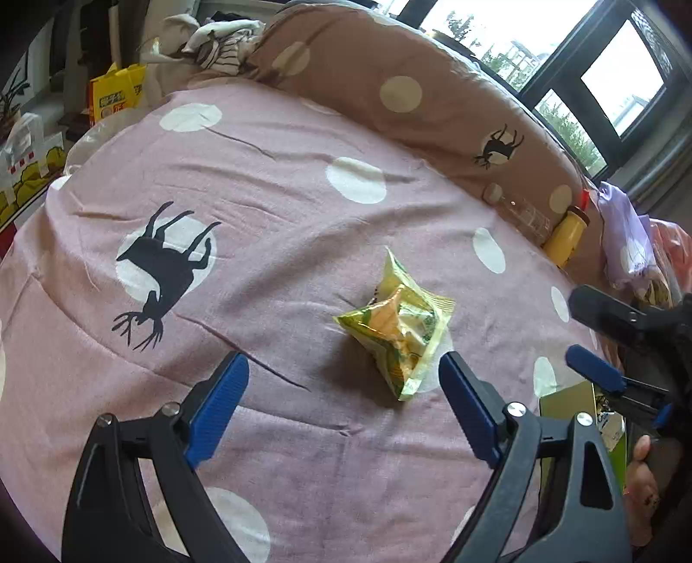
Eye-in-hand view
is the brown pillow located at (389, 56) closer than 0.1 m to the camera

No

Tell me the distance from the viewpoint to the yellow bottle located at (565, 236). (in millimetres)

433 mm

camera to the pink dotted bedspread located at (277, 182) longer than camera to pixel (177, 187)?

Yes

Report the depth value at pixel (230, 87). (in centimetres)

28.2 cm

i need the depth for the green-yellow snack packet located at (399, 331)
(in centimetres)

16.0 cm

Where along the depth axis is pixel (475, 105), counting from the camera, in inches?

13.8 in

